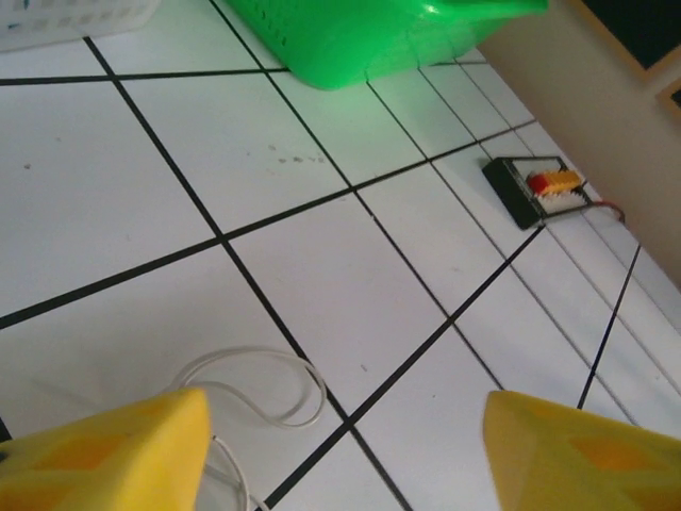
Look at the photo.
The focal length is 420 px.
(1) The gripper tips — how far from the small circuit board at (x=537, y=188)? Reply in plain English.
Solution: Right now, the small circuit board at (x=537, y=188) is 0.342 meters from the gripper tips.
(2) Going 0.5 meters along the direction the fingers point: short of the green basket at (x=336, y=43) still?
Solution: Nope.
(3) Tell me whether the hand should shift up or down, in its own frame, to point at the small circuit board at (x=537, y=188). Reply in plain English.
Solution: In gripper coordinates, the vertical direction toward the small circuit board at (x=537, y=188) is down.
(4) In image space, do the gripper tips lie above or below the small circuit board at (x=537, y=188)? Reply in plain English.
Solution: In the shot, the gripper tips are below the small circuit board at (x=537, y=188).
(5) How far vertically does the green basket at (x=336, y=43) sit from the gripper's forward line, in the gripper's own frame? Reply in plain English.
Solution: In the gripper's frame, the green basket at (x=336, y=43) sits relative to its pointing line, up or down, at 0.076 meters up.
